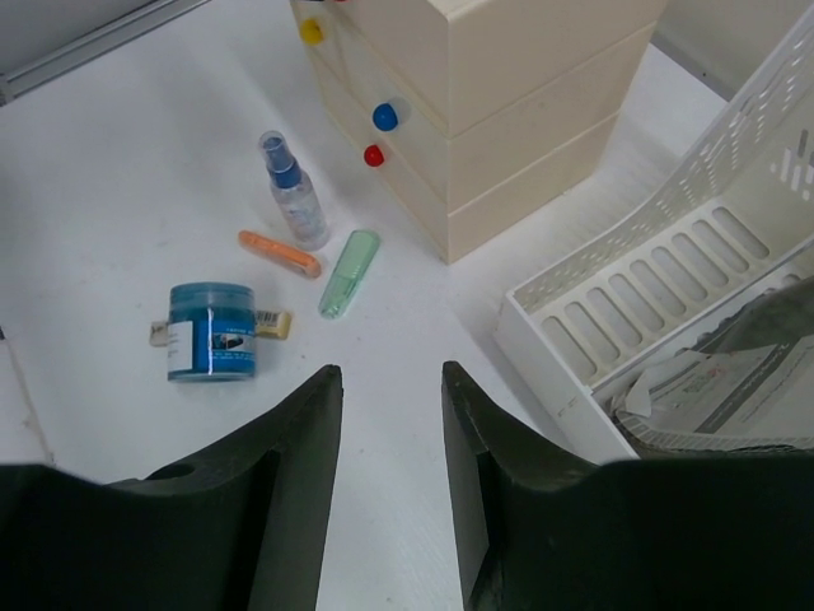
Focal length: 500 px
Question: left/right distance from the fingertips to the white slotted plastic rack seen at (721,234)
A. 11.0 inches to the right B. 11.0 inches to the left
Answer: A

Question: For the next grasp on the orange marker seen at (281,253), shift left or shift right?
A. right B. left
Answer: B

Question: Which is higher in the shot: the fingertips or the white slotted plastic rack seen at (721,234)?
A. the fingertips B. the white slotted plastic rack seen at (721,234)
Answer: B

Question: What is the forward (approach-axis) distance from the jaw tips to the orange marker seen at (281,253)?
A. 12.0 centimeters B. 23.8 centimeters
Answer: B

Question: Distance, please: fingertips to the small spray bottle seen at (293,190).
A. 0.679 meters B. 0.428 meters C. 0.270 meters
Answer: C

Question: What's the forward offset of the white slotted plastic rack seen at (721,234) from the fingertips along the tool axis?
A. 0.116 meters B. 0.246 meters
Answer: B

